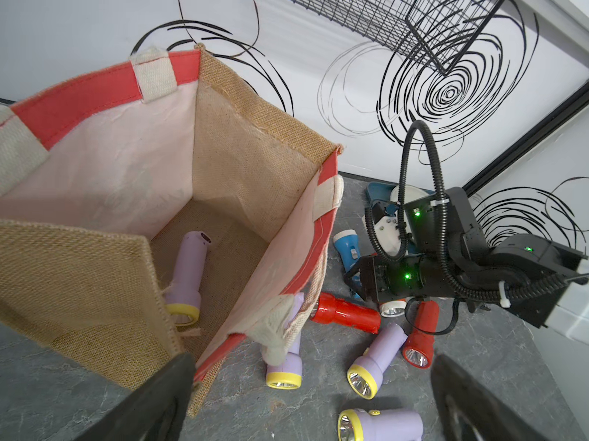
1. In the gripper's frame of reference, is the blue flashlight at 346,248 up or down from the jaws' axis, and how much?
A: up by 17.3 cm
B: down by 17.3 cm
B
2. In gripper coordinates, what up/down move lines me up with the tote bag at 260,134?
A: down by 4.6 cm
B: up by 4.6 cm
B
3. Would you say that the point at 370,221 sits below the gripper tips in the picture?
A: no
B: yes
A
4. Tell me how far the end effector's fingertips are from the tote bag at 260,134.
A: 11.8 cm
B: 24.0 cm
B
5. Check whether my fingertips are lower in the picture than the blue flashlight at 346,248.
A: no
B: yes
B
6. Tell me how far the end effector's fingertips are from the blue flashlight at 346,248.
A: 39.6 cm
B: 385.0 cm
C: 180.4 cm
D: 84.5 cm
A
